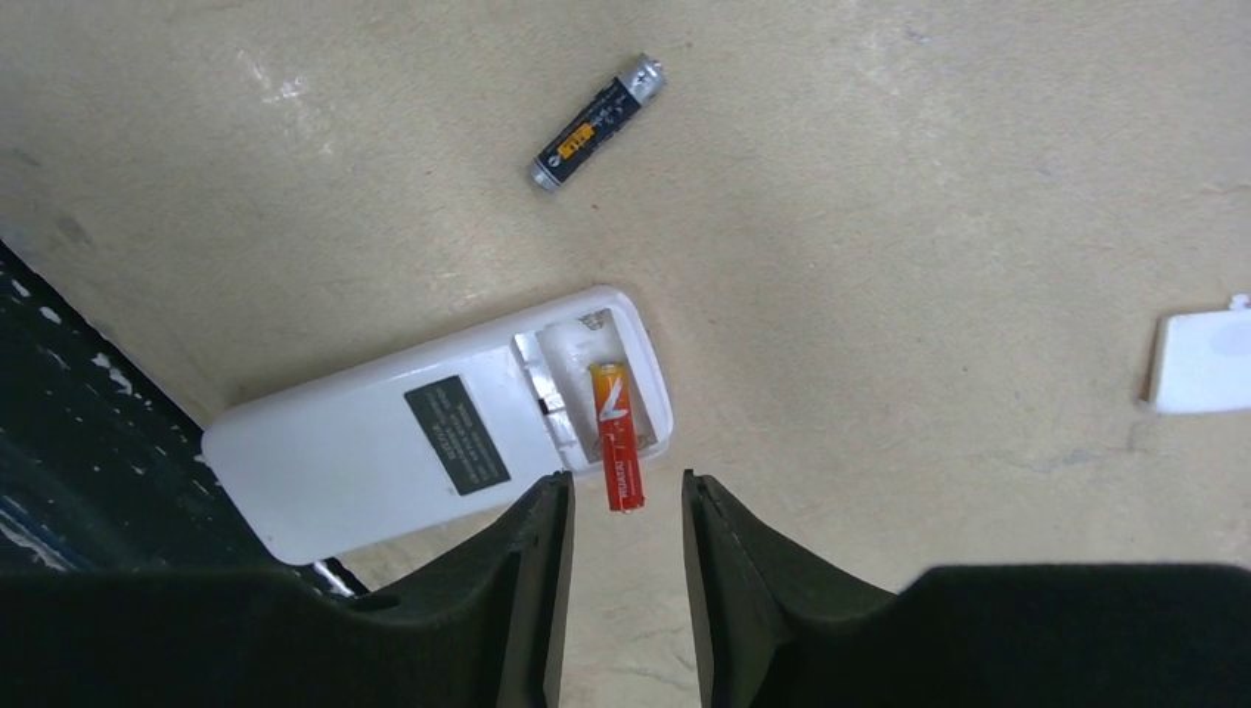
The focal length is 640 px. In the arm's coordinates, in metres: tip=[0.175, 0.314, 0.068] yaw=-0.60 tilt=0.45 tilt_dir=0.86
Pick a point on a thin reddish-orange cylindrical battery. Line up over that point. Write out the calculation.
Thin reddish-orange cylindrical battery: pixel (617, 428)
Spot straight below the gripper: (622, 408)
Gap right in the image ≈ -0.002 m
Gap up in the image ≈ -0.006 m
Image right, in the arm's axes = (cos(yaw), sin(yaw)) = (cos(-0.60), sin(-0.60)) = (0.825, -0.565)
Image up, in the arm's axes = (-sin(yaw), cos(yaw)) = (0.565, 0.825)
Move = gap right * image right + gap up * image up = -0.002 * (0.825, -0.565) + (-0.006) * (0.565, 0.825) = (-0.005, -0.004) m
New position = tip + move = (0.175, 0.314) + (-0.005, -0.004) = (0.170, 0.310) m
Length of the move = sqrt((-0.005)^2 + (-0.004)^2) = 0.006 m
Lined up before the move (within 0.02 m)? 0.006 < 0.02, so yes
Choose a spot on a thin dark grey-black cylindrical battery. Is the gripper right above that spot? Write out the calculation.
Thin dark grey-black cylindrical battery: pixel (595, 124)
Spot straight below the gripper: (622, 408)
Gap right in the image ≈ -0.007 m
Gap up in the image ≈ 0.075 m
Image right, in the arm's axes = (cos(yaw), sin(yaw)) = (cos(-0.60), sin(-0.60)) = (0.825, -0.565)
Image up, in the arm's axes = (-sin(yaw), cos(yaw)) = (0.565, 0.825)
Move = gap right * image right + gap up * image up = -0.007 * (0.825, -0.565) + 0.075 * (0.565, 0.825) = (0.037, 0.066) m
New position = tip + move = (0.175, 0.314) + (0.037, 0.066) = (0.212, 0.380) m
Length of the move = sqrt(0.037^2 + 0.066^2) = 0.076 m
Lined up (within 0.02 m)? 0.076 >= 0.02, so no
